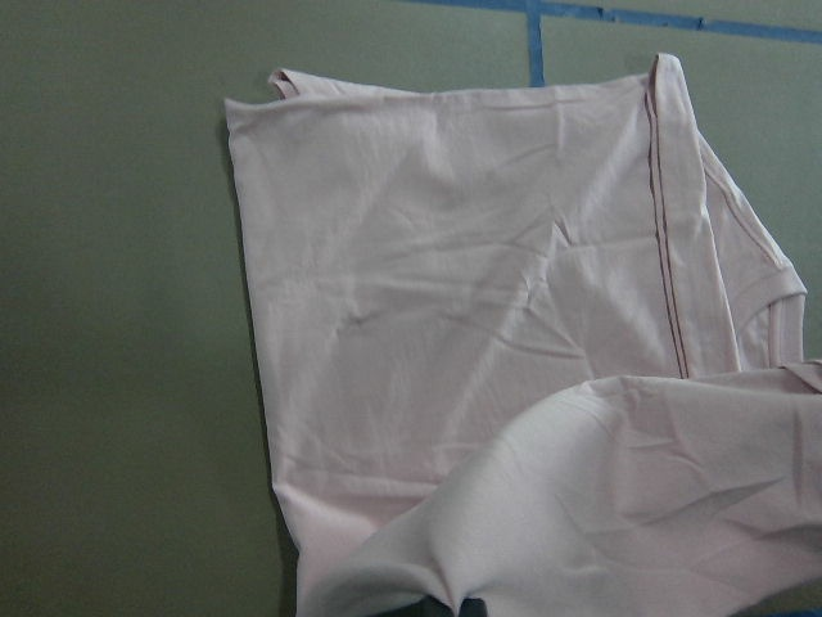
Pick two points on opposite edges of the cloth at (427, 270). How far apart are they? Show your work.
Real size ≈ 32.5 cm
Edge pixels: (257, 354), (700, 136)
Size in pixels = sqrt((700 - 257)^2 + (354 - 136)^2) = 494 px
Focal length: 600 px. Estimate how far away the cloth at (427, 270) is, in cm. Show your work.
Distance = focal length * real size / size in pixels = 600 * 32.5 / 494 = 39.5 cm
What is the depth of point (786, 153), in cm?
41.9
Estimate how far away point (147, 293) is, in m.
0.334
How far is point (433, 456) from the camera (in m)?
0.344
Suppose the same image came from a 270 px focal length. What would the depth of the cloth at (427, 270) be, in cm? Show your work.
Distance = focal length * real size / size in pixels = 270 * 32.5 / 494 = 17.8 cm
